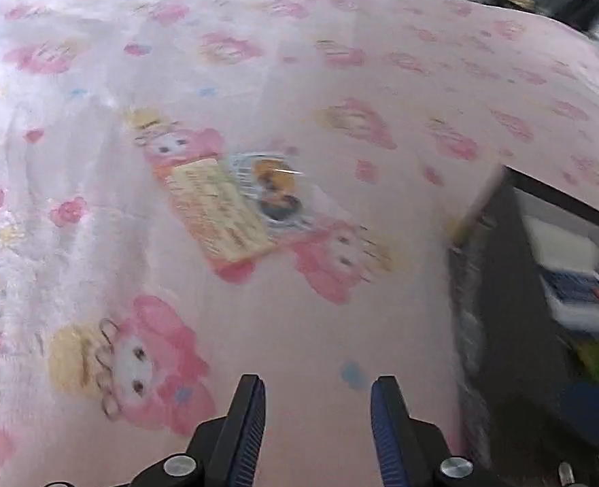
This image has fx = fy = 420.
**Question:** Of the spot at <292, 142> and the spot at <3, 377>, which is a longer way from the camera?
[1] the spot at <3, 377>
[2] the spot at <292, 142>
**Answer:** 2

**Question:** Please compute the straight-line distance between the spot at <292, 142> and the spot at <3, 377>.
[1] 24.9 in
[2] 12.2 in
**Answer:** 2

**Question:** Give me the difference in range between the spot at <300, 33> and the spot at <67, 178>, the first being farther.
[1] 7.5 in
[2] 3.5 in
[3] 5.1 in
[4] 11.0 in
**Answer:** 4

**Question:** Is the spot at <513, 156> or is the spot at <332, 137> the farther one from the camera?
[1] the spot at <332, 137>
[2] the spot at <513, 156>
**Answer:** 2

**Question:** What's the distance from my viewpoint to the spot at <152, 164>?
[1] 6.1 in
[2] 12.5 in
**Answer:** 2

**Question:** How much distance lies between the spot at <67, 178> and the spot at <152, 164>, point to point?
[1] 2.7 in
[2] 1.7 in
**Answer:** 1

